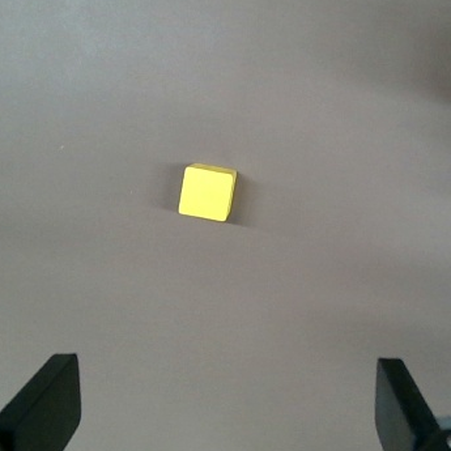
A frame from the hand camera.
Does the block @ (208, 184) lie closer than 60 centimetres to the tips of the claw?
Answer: Yes
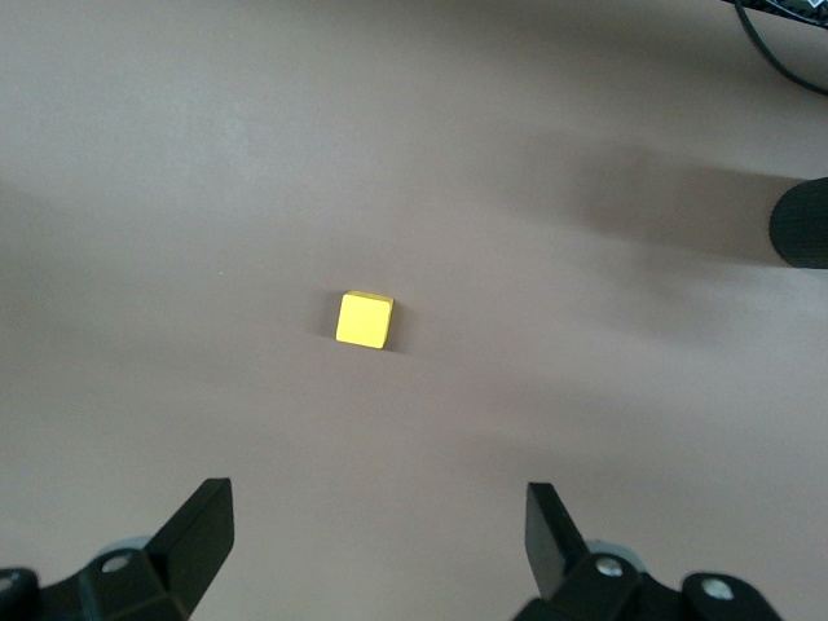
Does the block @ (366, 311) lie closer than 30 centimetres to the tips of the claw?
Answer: No
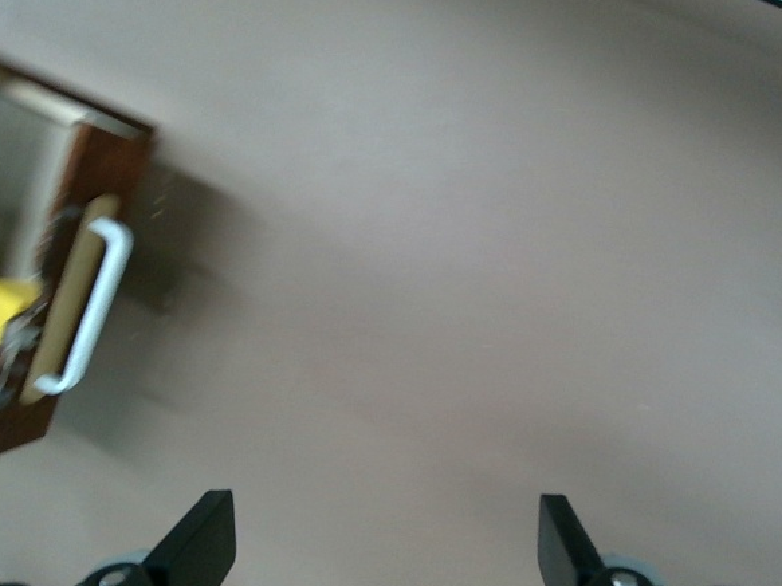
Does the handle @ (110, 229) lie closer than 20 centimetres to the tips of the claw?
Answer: No
